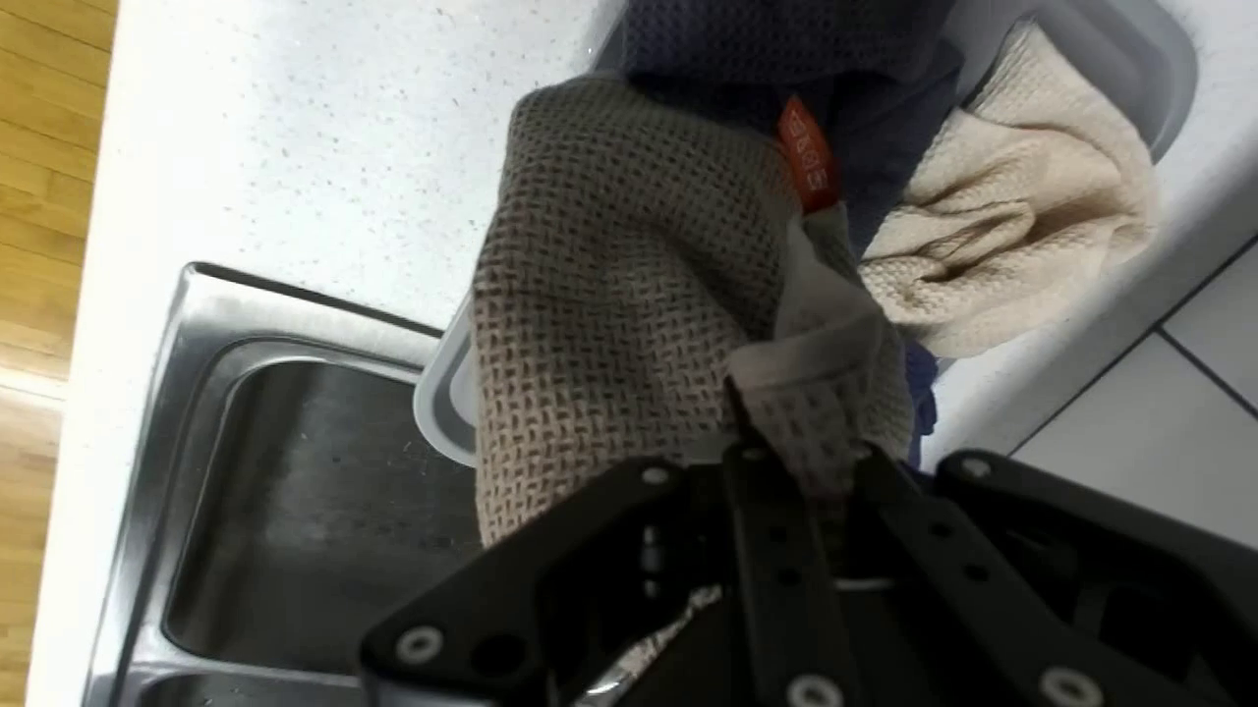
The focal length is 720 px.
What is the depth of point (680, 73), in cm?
26.5
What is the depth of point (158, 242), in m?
0.363
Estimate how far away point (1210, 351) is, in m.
0.470
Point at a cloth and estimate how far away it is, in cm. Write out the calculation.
Pixel: (1024, 214)
Edge pixels: (930, 146), (1097, 279)
Size in the image = √((1097 − 930)² + (279 − 146)²) = 213 px
Physical size ≈ 11.3 cm
Depth = focal length × physical size / size in the image = 720 × 11.3 / 213 = 38.2 cm
